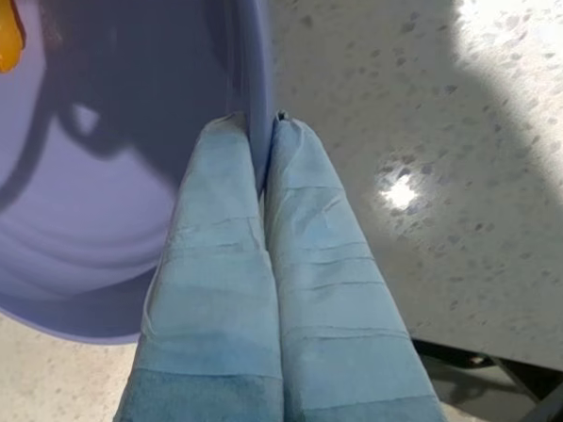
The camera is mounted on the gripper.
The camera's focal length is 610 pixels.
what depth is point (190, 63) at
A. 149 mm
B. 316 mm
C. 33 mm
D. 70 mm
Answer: A
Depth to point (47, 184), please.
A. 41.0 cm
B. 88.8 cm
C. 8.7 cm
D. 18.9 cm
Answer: D
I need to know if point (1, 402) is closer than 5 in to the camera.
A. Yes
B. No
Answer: B
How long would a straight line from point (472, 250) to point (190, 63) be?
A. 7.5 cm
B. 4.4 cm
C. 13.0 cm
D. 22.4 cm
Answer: C
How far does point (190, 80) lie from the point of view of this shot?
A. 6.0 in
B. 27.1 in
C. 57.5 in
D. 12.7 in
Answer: A
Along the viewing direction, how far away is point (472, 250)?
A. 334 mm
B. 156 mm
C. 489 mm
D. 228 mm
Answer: D
